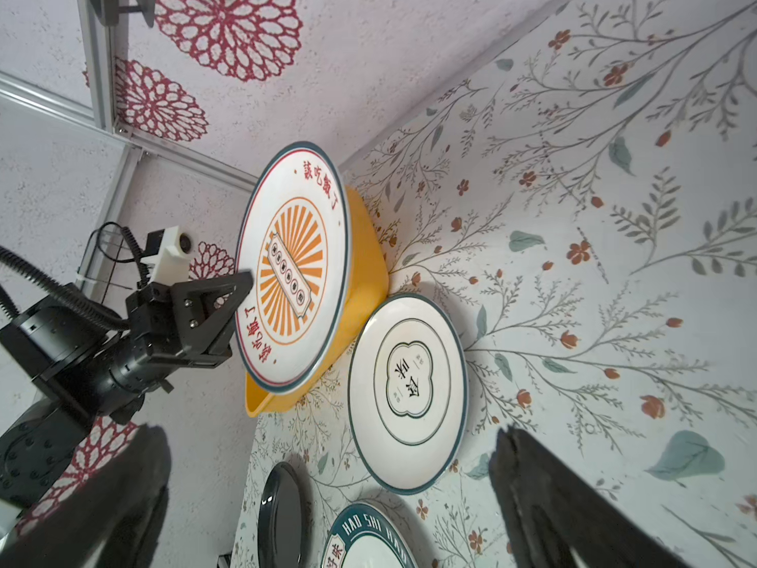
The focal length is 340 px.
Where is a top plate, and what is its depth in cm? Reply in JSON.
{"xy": [295, 232], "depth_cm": 27.9}
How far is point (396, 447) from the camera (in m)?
0.354
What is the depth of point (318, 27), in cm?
44.5
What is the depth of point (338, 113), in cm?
58.3
